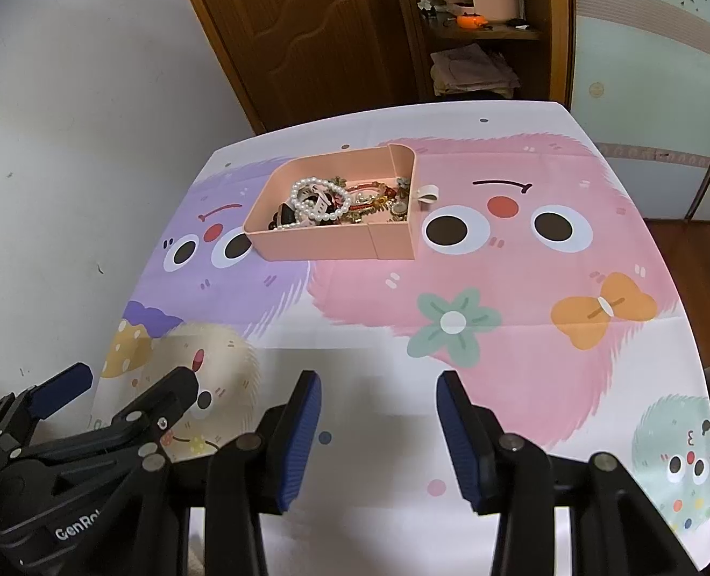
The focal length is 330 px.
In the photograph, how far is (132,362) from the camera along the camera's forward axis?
12.97 inches

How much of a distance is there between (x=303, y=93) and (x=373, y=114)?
44.58 inches

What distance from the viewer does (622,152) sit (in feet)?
2.435

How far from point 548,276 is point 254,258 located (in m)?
0.309

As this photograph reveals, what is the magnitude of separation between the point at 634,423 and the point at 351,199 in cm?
34.1

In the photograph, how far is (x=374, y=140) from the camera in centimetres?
44.7

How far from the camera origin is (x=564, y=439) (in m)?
0.177

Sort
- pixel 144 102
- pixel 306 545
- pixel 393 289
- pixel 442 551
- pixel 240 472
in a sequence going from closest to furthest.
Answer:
pixel 240 472
pixel 442 551
pixel 306 545
pixel 393 289
pixel 144 102

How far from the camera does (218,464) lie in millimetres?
66

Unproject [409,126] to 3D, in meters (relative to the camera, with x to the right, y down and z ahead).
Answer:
(0.078, -0.246, 0.450)

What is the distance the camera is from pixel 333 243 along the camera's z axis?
0.309 metres

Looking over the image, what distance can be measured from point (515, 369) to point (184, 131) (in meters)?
1.341

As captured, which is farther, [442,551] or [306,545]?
[306,545]

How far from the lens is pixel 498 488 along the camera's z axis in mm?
59

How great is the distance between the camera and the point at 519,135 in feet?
1.257

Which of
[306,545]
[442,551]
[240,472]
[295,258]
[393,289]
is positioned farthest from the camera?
[295,258]

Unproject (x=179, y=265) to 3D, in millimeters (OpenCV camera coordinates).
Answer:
(-241, -31, 405)

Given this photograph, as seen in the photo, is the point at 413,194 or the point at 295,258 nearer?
the point at 413,194

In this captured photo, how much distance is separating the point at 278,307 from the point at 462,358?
177 mm

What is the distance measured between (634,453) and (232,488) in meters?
0.255

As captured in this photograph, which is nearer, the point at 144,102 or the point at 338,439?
the point at 338,439

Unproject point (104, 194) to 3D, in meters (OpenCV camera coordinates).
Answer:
(-0.746, -0.277, 0.737)

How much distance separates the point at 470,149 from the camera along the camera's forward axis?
38.4 centimetres
